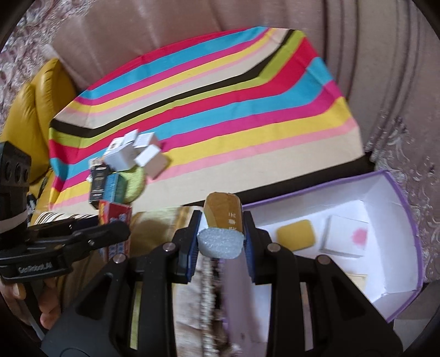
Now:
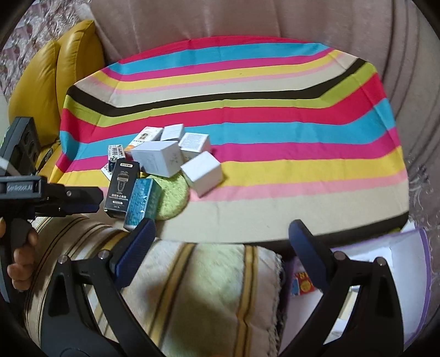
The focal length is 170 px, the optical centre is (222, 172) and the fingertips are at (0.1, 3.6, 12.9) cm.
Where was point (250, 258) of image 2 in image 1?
[183, 213]
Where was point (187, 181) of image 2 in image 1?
[143, 170]
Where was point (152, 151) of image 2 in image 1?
[114, 153]
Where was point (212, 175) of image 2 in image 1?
[156, 161]
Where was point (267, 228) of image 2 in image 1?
[201, 191]
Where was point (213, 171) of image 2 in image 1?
[155, 157]
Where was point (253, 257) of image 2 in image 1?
[186, 212]
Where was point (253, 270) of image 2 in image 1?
[185, 220]
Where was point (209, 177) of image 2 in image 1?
[154, 162]
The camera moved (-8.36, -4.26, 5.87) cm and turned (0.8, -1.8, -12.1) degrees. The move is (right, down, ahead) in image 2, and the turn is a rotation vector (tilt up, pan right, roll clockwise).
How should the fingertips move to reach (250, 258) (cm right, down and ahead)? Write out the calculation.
Match in image 1: (183, 213)
Lens distortion: too large to triangulate
Depth ≈ 15.6 cm
Right of the camera ≈ 3.0 cm
Down from the camera ≈ 8.8 cm
From the fingertips = (right, down, depth) - fingertips = (3.0, 8.8, 15.6) - (0.1, 3.6, 12.9) = (2.9, 5.2, 2.7) cm
Would the fingertips close on that exact spot? no
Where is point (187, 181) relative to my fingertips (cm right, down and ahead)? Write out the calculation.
Match in image 1: (143, 170)
Lens distortion: too large to triangulate
Depth ≈ 22.8 cm
Right of the camera = (x - centre x) · depth / focal length = (187 - 222) · 22.8 / 170 = -4.7 cm
Down from the camera = (y - centre y) · depth / focal length = (181 - 172) · 22.8 / 170 = 1.2 cm
From the fingertips = (right, down, depth) - fingertips = (-4.7, 1.2, 22.8) - (0.1, 3.6, 12.9) = (-4.8, -2.4, 9.9) cm
Would the fingertips close on that exact spot? no
